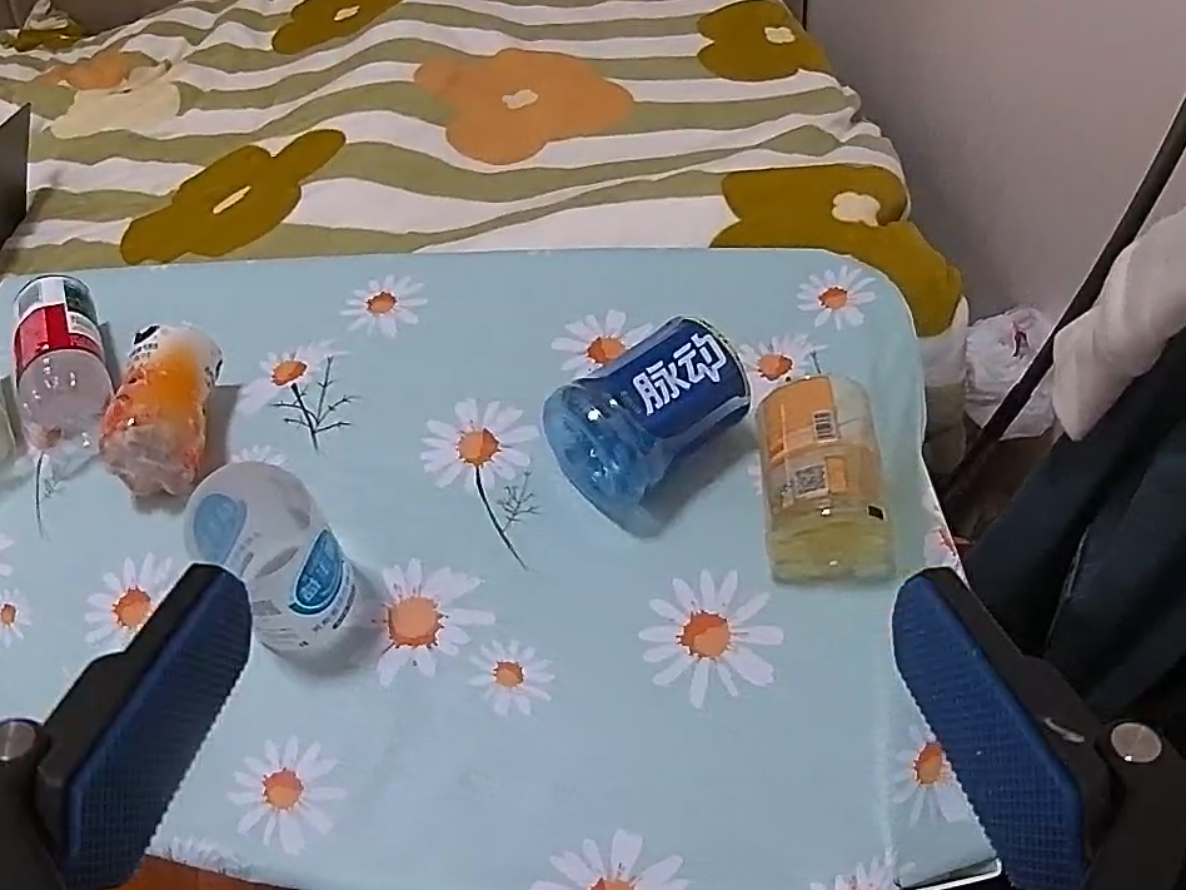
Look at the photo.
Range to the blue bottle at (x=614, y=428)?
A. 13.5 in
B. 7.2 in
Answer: A
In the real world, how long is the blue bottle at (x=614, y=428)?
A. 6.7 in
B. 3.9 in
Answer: B
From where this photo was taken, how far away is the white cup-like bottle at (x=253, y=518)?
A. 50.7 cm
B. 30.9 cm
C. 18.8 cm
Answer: B
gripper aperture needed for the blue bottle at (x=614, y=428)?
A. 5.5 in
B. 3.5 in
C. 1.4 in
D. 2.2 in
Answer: D
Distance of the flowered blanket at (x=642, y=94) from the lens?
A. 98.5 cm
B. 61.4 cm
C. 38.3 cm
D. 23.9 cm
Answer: A
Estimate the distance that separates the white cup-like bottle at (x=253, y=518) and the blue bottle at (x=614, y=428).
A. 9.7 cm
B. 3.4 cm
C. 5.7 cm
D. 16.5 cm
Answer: D
